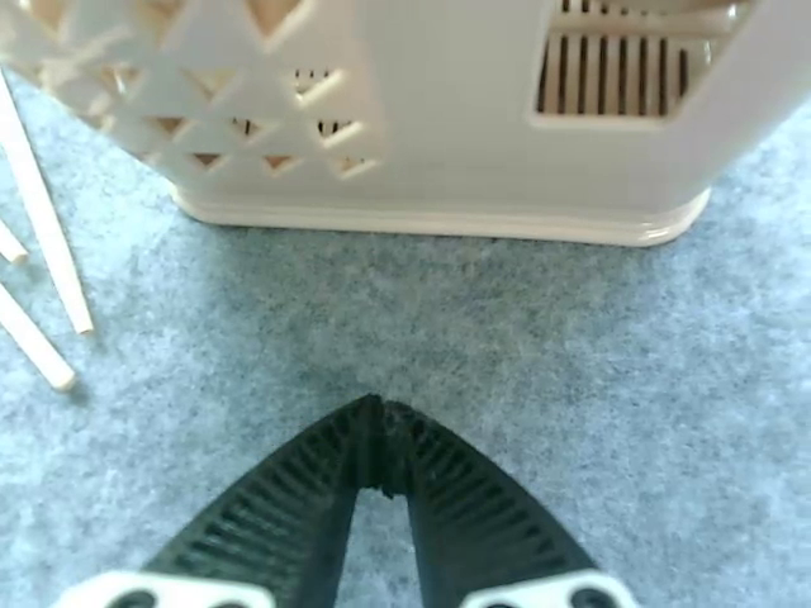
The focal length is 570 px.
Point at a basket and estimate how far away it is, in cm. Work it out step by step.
Pixel: (431, 139)
Endpoints: (85, 122), (781, 122)
Apparent size = 781 - 85 = 696 px
True size: about 12.4 cm
Depth = focal length * true size / apparent size = 570 * 12.4 / 696 = 10.2 cm
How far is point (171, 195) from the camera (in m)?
0.16
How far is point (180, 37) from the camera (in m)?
0.08
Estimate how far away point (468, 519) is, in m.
0.09
